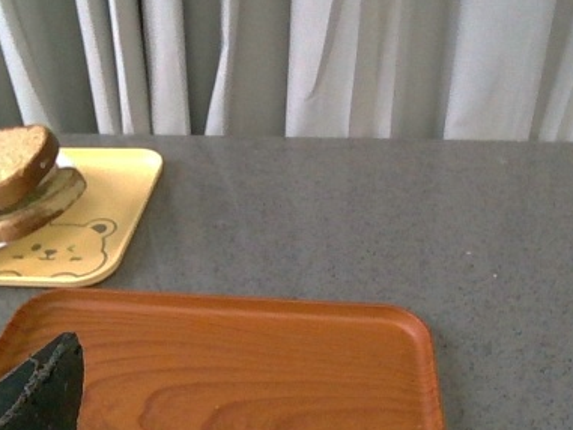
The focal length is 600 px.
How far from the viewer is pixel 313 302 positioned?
45.4 centimetres

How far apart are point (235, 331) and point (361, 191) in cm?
23.1

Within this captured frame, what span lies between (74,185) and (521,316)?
1.309 feet

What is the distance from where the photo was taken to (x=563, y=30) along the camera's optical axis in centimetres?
61.0

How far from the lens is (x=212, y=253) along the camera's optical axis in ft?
1.728

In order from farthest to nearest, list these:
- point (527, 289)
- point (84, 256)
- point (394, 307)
point (84, 256) > point (527, 289) > point (394, 307)

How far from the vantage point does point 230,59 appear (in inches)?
25.89

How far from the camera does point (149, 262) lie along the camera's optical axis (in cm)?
51.7

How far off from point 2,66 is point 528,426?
2.220ft

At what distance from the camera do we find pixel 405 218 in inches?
22.41

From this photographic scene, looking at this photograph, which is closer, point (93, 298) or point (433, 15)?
point (93, 298)

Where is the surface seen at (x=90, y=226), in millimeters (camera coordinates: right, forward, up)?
(-183, 559, -11)

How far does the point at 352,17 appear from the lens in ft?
1.989

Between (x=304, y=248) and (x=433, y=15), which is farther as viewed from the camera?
(x=433, y=15)

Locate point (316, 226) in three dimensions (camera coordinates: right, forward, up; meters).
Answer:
(0.028, 0.561, -0.011)

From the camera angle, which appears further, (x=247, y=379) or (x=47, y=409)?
(x=247, y=379)

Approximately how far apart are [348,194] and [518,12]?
0.810 ft

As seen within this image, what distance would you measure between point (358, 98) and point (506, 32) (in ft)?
0.540

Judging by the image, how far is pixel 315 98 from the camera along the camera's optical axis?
0.669 m

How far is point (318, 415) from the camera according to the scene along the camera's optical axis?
0.379 metres

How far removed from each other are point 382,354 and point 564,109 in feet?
1.304

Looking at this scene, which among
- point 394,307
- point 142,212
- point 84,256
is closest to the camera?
point 394,307

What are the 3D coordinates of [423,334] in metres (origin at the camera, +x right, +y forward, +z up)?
(0.097, 0.426, -0.085)
